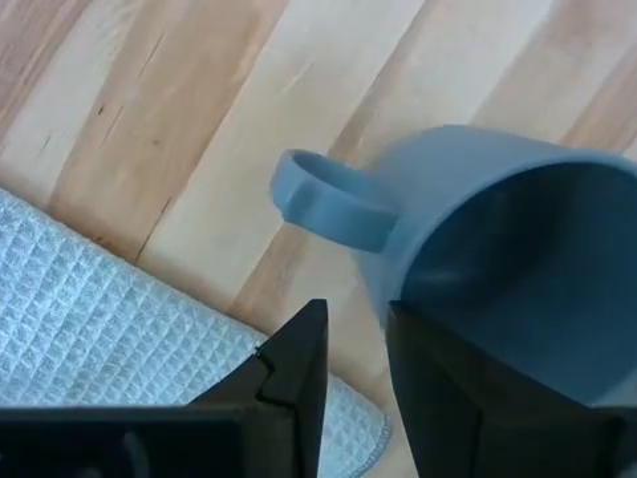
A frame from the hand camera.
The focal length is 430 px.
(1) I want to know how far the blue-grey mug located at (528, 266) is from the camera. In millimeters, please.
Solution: From the viewpoint of this photo, the blue-grey mug located at (528, 266) is 159 mm away.
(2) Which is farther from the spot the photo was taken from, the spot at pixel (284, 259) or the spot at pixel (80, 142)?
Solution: Of the two, the spot at pixel (284, 259) and the spot at pixel (80, 142), the farther is the spot at pixel (284, 259).
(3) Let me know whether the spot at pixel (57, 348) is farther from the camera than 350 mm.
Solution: No
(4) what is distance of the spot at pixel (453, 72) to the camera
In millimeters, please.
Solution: In this image, the depth of the spot at pixel (453, 72) is roughly 180 mm.
